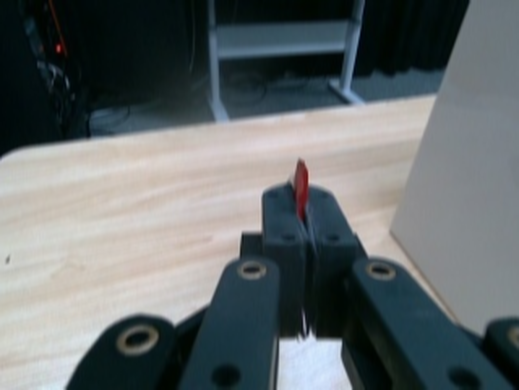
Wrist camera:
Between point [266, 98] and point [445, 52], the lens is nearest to point [266, 98].
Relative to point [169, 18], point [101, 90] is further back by 37 cm.
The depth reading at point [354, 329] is 7 cm.
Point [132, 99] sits 172 cm from the camera.
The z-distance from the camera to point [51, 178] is 32 cm.
